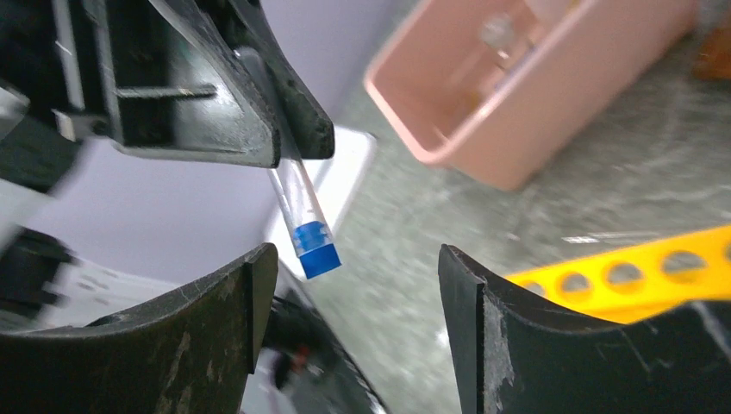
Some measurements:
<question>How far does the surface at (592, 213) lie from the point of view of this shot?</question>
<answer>Approx. 36.2 cm</answer>
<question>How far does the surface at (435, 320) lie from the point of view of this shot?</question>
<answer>Approx. 45.0 cm</answer>
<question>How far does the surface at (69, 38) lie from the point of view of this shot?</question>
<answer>Approx. 14.1 cm</answer>
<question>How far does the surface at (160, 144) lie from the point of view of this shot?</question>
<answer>Approx. 14.9 cm</answer>
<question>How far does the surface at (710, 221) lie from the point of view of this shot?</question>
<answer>Approx. 29.6 cm</answer>
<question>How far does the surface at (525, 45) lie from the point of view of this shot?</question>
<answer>Approx. 43.8 cm</answer>
